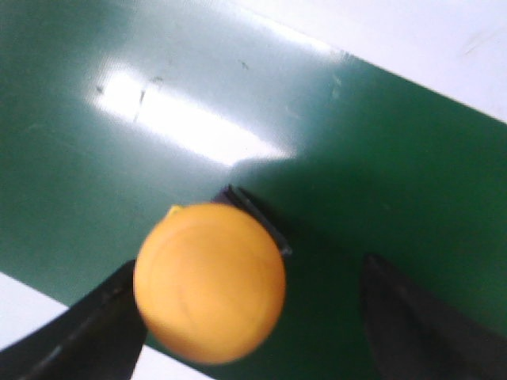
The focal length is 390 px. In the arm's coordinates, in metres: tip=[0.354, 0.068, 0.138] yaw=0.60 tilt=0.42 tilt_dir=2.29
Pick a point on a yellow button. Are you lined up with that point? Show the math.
Yellow button: at (210, 273)
Spot straight below the gripper: (261, 287)
Offset right in the image ≈ -0.009 m
Offset up in the image ≈ 0.010 m
Image right, in the arm's axes = (cos(yaw), sin(yaw)) = (cos(0.60), sin(0.60)) = (0.825, 0.565)
Image up, in the arm's axes = (-sin(yaw), cos(yaw)) = (-0.565, 0.825)
Move = offset right × image right + offset up × image up = -0.009 × (0.825, 0.565) + 0.010 × (-0.565, 0.825) = (-0.013, 0.003) m
Target = tip + move = (0.354, 0.068) + (-0.013, 0.003) = (0.341, 0.071) m
Distance to move = √((-0.013)² + 0.003²) = 0.013 m
Lined up (within 0.02 m)? 0.013 < 0.02, so yes
